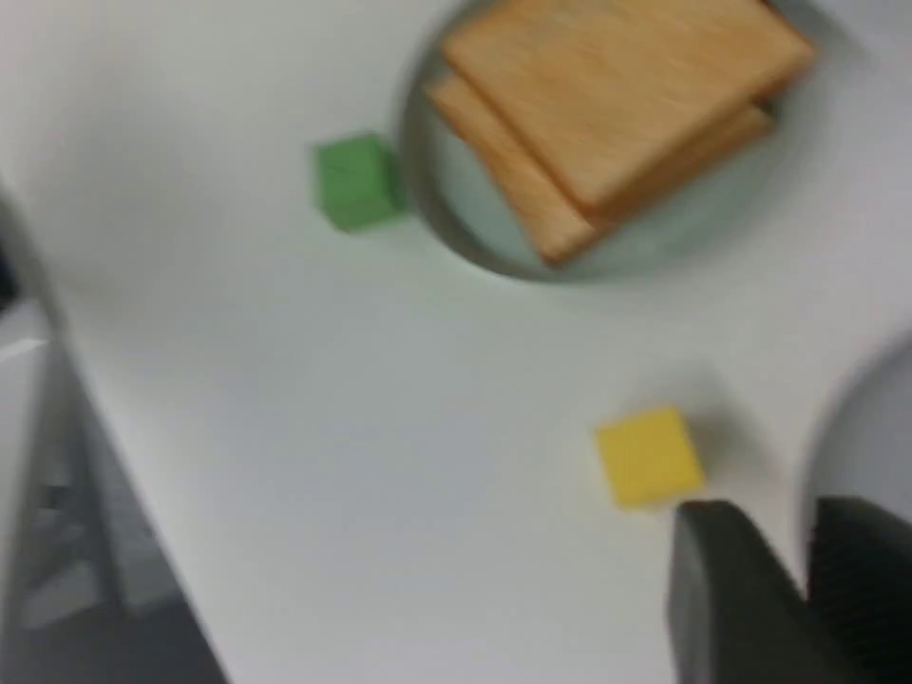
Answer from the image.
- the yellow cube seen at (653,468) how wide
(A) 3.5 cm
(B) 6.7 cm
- A
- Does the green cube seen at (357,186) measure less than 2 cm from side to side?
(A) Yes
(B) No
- B
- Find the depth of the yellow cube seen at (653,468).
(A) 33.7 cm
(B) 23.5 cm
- A
